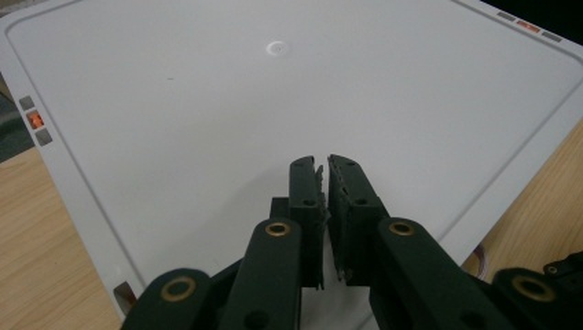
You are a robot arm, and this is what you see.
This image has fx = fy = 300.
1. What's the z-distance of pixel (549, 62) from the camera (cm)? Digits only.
15.6
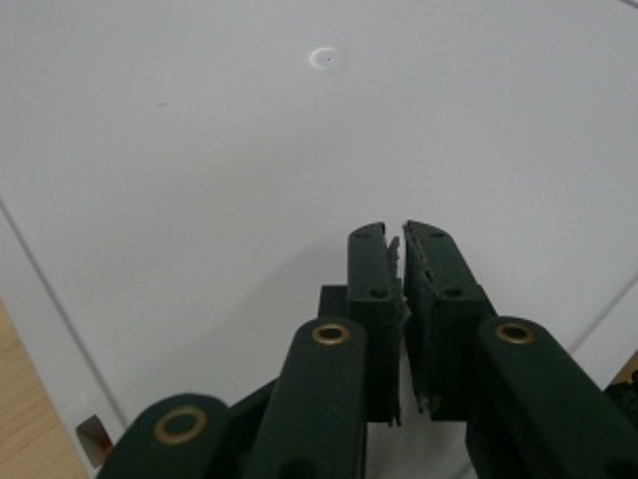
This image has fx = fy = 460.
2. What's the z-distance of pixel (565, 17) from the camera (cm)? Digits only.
17.1
